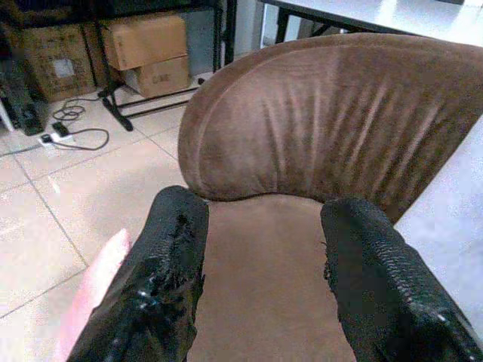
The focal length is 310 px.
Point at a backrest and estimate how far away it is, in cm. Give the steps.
Pixel: (322, 118)
Opposite edges: (321, 202), (341, 35)
Span in the image = √((341 - 321)² + (202 - 35)²) = 168 px
Actual span ≈ 37.7 cm
Distance = focal length · actual span / span in the image = 310 · 37.7 / 168 = 69.6 cm
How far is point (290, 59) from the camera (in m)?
0.652
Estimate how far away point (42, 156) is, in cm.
137.5
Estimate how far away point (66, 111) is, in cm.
166.5
